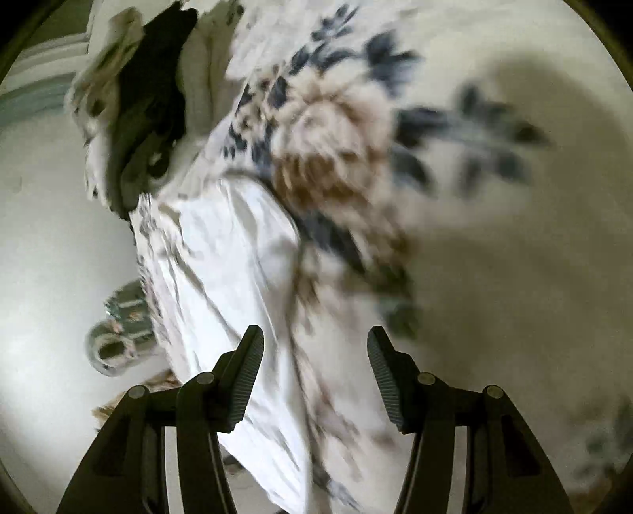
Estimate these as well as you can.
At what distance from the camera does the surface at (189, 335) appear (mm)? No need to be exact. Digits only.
380
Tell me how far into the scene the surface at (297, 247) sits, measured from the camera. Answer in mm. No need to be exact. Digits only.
153
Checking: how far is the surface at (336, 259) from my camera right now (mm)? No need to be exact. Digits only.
136
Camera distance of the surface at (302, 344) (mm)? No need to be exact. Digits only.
171
